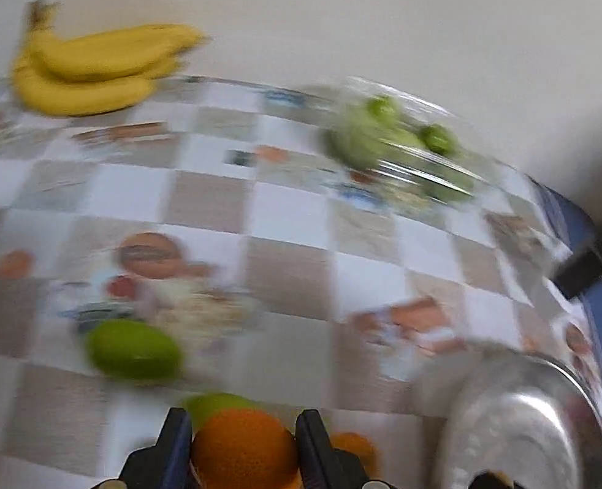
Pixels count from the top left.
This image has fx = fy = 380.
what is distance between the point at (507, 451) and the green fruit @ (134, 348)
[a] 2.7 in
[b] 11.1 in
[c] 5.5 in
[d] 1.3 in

b

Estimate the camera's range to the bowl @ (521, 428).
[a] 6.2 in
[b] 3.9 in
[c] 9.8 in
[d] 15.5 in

c

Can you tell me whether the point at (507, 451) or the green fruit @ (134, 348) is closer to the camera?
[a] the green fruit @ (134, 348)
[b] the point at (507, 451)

a

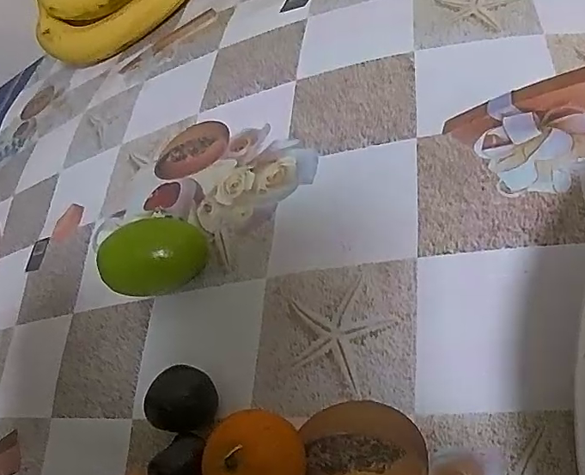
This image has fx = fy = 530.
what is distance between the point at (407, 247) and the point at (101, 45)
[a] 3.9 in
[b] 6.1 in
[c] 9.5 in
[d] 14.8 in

d

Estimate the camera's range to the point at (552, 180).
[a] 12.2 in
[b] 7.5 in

b

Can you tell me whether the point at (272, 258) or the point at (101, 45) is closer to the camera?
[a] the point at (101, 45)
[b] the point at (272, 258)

b

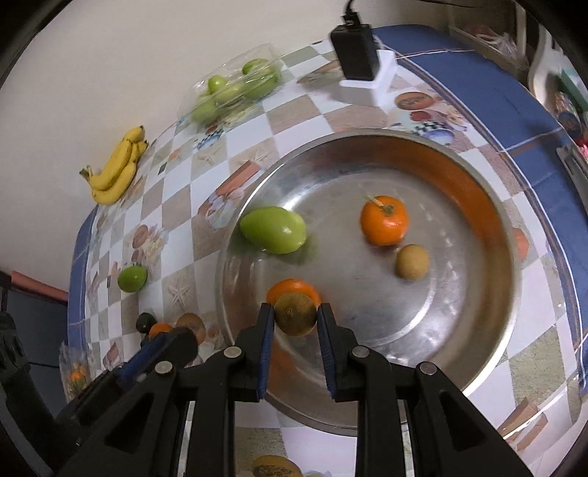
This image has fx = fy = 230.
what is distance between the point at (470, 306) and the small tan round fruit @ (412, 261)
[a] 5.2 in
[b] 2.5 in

b

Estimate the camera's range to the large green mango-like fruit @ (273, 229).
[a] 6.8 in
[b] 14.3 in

a

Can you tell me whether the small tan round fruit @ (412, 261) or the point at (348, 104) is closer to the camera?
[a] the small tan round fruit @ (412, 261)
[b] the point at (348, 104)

a

